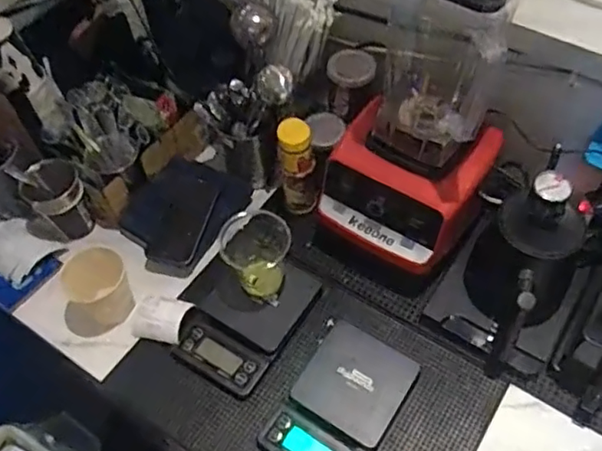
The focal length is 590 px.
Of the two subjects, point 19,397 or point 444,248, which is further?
point 19,397

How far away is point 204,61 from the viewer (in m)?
0.946

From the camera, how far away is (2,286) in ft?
2.786

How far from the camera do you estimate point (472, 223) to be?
81.8 centimetres

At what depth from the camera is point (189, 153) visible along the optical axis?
0.949 metres

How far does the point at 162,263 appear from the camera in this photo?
861 mm

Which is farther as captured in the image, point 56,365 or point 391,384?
point 56,365

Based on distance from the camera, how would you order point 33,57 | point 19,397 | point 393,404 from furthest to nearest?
point 19,397 → point 33,57 → point 393,404

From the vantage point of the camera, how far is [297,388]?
739 millimetres

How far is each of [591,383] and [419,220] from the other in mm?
283

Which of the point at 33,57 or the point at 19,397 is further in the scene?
the point at 19,397

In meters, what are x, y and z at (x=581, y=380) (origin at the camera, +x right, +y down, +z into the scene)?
(0.351, 0.193, 0.725)

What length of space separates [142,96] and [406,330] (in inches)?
20.46

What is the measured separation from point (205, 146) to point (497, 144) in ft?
1.510

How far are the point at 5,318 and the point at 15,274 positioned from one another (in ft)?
0.784

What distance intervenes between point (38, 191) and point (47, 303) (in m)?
0.160

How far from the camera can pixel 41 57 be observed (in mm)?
827

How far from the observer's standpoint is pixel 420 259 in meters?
0.765

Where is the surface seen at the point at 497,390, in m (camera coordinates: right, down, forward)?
(0.252, 0.213, 0.749)

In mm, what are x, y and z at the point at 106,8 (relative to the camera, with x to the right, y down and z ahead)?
(-270, -301, 825)

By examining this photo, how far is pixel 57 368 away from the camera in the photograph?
1185 mm

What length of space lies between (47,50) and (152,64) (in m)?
0.149

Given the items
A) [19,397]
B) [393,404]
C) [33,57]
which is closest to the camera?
[393,404]
